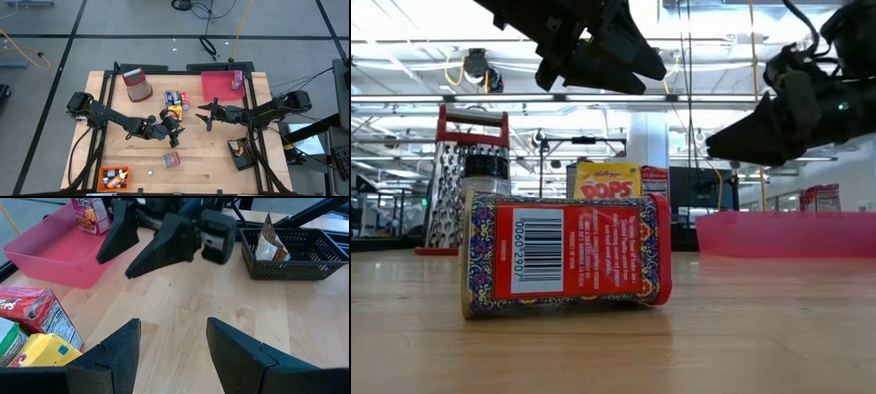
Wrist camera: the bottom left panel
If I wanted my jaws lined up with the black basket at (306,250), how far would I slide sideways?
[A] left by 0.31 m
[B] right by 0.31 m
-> [B]
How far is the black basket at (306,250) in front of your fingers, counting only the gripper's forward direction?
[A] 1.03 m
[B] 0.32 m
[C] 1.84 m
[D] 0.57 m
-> [B]
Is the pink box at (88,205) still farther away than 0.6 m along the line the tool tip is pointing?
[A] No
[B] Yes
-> [A]
